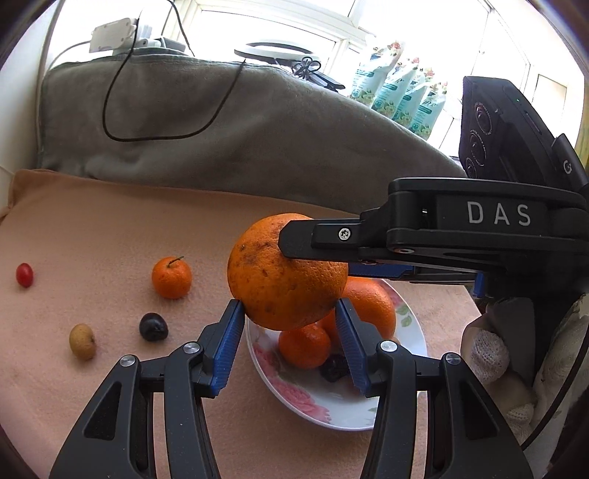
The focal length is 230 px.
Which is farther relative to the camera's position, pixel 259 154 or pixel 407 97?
pixel 407 97

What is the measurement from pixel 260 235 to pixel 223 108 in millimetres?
200

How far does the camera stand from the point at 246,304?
0.113m

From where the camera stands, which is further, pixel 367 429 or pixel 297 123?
pixel 297 123

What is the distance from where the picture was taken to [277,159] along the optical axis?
27.9cm

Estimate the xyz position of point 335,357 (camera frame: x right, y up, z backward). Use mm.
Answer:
(36, -90, -163)

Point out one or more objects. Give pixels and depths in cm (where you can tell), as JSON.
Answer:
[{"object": "grey blanket", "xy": [202, 119], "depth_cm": 22.9}, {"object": "white power adapter", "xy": [110, 34]}, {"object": "black cable", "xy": [103, 116]}, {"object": "window", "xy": [423, 22]}, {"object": "peach-coloured blanket", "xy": [110, 228], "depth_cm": 20.3}]

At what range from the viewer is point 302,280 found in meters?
0.108

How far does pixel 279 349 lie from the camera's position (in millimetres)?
159

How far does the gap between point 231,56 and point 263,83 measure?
379 mm

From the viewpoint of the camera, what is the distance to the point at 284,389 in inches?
5.08

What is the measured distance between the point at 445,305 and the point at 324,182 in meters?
0.277

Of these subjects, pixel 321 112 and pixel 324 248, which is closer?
pixel 324 248

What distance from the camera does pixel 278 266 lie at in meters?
0.109

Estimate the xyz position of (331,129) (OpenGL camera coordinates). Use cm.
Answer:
(5.5, 15.2, -26.7)

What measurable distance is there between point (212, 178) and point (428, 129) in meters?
0.536

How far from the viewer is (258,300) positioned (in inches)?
4.29

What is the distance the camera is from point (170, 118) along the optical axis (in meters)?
0.216
